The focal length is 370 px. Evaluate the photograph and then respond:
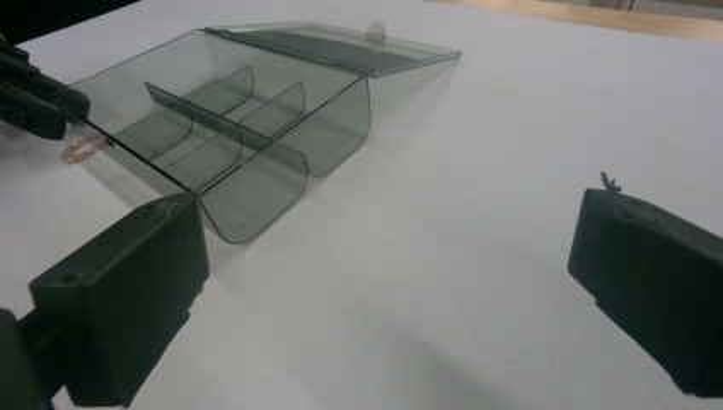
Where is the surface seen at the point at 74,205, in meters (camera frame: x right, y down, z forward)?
(-0.182, 0.001, 0.234)

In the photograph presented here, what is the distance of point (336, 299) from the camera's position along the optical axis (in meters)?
0.17

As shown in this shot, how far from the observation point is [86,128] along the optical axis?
0.23m

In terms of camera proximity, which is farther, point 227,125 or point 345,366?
point 227,125

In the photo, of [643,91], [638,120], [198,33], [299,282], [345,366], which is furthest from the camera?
[198,33]

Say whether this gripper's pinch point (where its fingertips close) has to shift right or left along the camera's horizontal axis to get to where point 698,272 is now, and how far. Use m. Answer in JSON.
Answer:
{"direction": "right", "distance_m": 0.045}

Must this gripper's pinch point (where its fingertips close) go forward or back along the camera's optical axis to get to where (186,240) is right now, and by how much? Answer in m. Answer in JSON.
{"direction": "back", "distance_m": 0.042}

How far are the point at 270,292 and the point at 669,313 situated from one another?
0.15 metres

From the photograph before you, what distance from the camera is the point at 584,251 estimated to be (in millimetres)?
80

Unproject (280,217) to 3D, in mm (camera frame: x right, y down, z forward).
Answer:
(-45, 7, 206)

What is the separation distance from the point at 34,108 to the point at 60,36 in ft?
1.00

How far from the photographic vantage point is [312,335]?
0.514 feet

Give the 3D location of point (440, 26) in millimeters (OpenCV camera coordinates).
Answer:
(78, -175, 363)

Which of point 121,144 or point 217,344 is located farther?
point 121,144

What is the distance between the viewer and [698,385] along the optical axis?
0.06 metres

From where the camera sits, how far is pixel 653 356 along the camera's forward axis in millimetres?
68

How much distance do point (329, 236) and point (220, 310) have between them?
0.06 meters

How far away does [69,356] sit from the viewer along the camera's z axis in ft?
0.17

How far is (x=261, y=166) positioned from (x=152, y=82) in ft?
0.59

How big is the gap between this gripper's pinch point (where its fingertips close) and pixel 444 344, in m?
0.07

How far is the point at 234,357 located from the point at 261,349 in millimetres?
11

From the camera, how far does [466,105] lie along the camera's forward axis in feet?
0.86

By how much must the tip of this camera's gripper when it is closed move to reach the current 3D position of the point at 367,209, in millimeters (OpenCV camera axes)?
(-5, -4, 91)

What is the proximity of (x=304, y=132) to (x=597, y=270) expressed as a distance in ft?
0.49

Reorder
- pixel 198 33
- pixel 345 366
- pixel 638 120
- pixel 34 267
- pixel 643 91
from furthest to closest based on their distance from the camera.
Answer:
pixel 198 33 → pixel 643 91 → pixel 638 120 → pixel 34 267 → pixel 345 366

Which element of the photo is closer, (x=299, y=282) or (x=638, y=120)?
(x=299, y=282)

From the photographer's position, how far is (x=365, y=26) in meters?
0.38
